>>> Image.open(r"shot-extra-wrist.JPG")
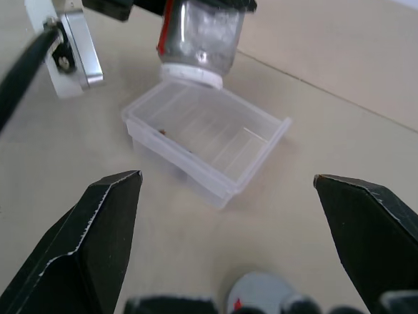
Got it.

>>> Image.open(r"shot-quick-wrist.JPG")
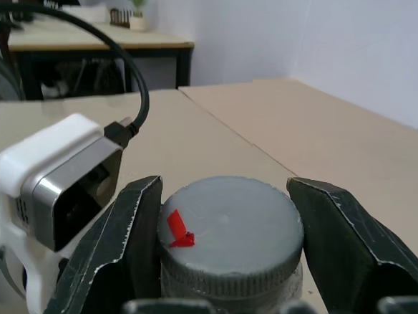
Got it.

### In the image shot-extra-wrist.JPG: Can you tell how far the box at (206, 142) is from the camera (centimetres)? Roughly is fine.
approximately 26 cm

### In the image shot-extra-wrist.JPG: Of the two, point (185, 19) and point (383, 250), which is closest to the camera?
point (383, 250)

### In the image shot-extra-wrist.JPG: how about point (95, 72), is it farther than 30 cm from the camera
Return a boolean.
false

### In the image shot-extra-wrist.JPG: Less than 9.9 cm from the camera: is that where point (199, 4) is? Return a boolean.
false

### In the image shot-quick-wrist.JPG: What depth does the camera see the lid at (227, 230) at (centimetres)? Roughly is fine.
approximately 8 cm

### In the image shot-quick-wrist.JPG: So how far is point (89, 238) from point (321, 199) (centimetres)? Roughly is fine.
approximately 6 cm

